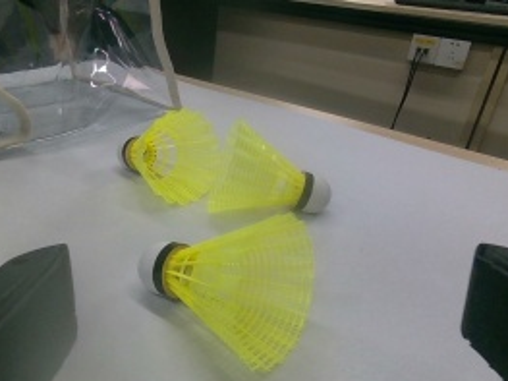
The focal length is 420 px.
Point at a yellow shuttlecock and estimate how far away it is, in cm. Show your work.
Location: (257, 252)
Endpoints: (202, 320), (286, 214)
Size in pixels = √((286 - 202)² + (320 - 214)²) = 135 px
True size ≈ 5.6 cm
Distance from the camera = focal length × true size / size in pixels = 420 × 5.6 / 135 = 17.4 cm
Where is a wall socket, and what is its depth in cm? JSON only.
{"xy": [449, 51], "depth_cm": 130.4}
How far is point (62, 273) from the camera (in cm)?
8.5
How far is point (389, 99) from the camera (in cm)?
147.6
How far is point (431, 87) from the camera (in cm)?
138.8
